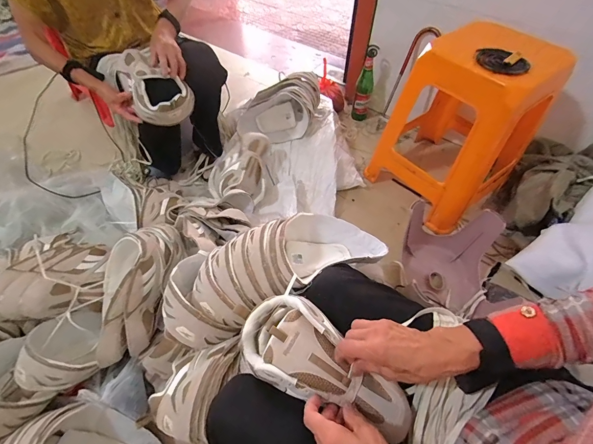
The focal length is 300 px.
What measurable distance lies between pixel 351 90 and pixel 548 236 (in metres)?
0.971

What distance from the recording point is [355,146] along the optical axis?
1.291 meters

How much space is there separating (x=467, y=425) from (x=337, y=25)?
250.1cm

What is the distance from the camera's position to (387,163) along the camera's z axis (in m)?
1.061

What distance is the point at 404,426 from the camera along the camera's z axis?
39.0cm

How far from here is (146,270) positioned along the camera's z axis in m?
0.660

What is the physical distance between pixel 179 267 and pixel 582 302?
0.597 m

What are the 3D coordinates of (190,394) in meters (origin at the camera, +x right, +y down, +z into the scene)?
(-0.170, 0.277, 0.483)

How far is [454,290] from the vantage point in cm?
90.9

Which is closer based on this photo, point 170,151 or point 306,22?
point 170,151

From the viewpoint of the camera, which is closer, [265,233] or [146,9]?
[265,233]

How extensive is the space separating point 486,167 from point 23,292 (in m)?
1.170

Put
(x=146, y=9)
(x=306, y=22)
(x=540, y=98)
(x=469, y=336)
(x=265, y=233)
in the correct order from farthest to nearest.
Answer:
(x=306, y=22) > (x=146, y=9) > (x=540, y=98) > (x=265, y=233) > (x=469, y=336)

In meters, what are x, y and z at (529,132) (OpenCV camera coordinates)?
(0.883, -0.340, 1.161)

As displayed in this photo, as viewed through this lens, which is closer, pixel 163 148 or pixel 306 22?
pixel 163 148

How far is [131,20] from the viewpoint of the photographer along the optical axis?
35.59 inches

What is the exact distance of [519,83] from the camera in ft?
2.401

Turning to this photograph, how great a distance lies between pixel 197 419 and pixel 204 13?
253.9 cm

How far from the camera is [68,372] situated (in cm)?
60.8

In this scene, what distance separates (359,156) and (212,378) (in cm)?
101.6

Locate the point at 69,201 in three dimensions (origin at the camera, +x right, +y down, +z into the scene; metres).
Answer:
(-0.724, -0.064, 0.962)

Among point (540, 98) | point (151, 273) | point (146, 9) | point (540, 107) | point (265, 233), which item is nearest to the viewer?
point (265, 233)

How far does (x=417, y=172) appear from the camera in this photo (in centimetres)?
100.2
